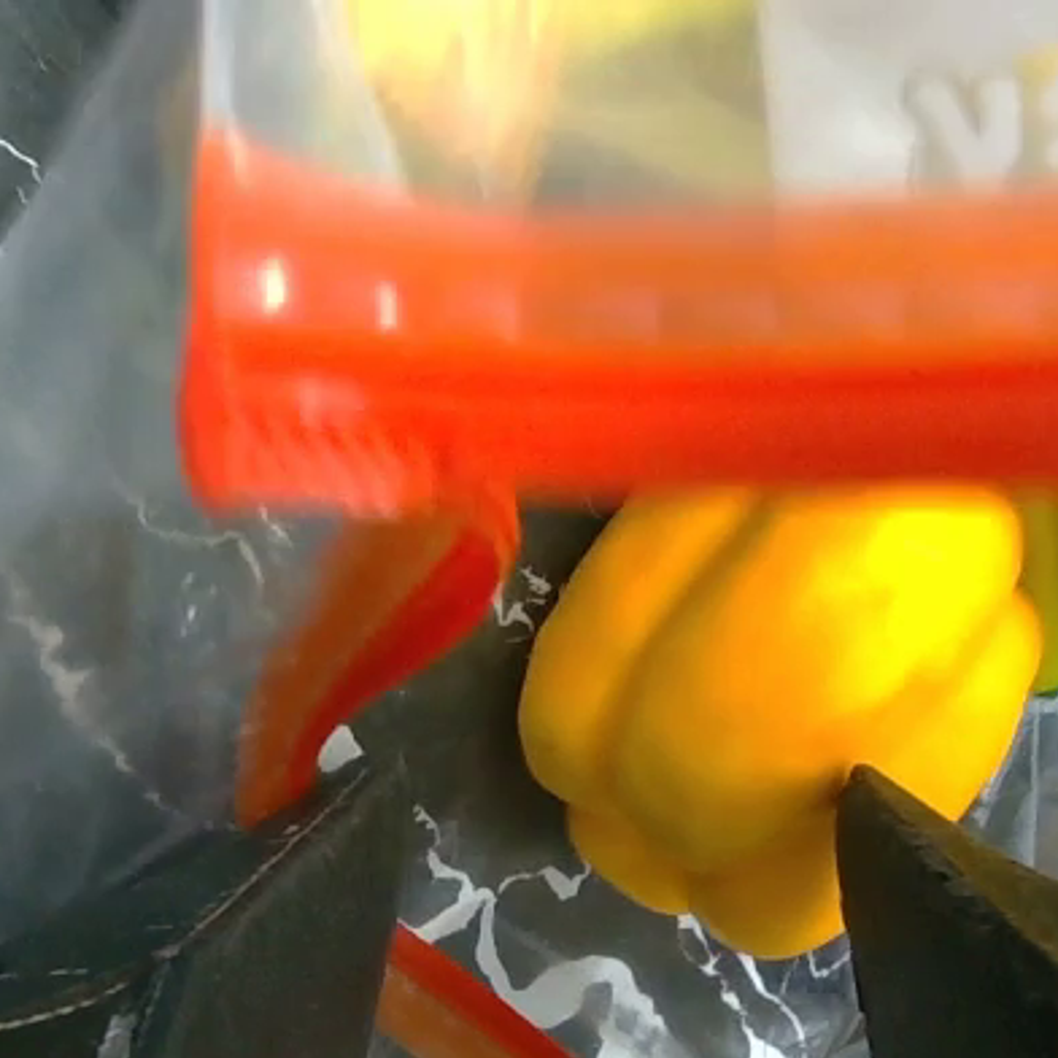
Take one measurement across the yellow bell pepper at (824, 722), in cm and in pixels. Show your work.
Real size: about 7.6 cm
Edge pixels: (522, 730), (1018, 717)
Size in pixels = sqrt((1018 - 522)^2 + (730 - 717)^2) = 496 px
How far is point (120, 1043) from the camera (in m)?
0.07
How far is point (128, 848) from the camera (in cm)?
12.7
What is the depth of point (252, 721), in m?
0.14
